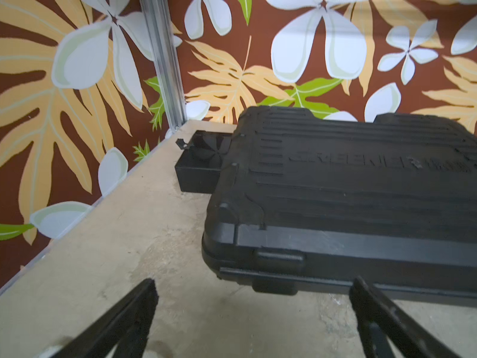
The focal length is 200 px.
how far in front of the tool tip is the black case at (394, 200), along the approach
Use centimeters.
9.6 cm
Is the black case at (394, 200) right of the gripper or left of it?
right
